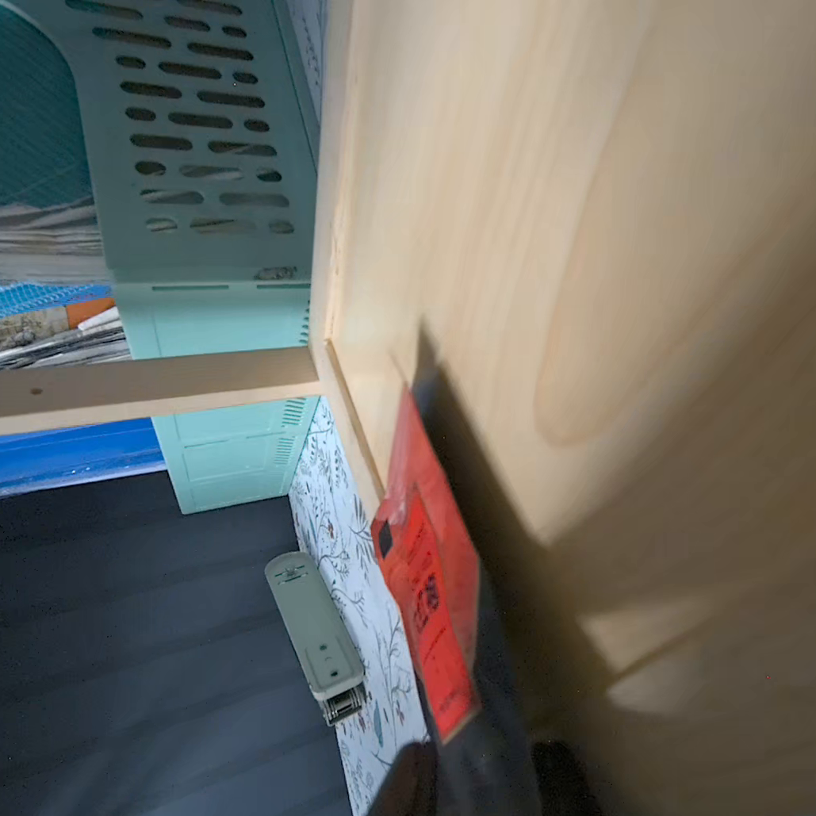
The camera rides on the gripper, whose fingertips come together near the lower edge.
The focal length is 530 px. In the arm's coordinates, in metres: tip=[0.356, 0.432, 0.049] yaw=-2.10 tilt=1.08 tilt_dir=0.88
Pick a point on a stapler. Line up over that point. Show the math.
Stapler: pixel (319, 639)
Where the gripper would land: (544, 746)
Offset right in the picture ≈ -0.258 m
Offset up in the picture ≈ -0.138 m, ignoring height (the point only appears above the landing spot because of the viewpoint)
Picture right, in the arm's axes = (cos(yaw), sin(yaw)) = (cos(-2.10), sin(-2.10)) = (-0.505, -0.863)
Picture up, in the arm's axes = (-sin(yaw), cos(yaw)) = (0.863, -0.505)
Move = offset right × picture right + offset up × picture up = -0.258 × (-0.505, -0.863) + (-0.138) × (0.863, -0.505) = (0.011, 0.292) m
Target = tip + move = (0.356, 0.432) + (0.011, 0.292) = (0.367, 0.724) m
Distance to move = √(0.011² + 0.292²) = 0.292 m
Lined up already (within 0.02 m)? 0.292 ≥ 0.02, so no
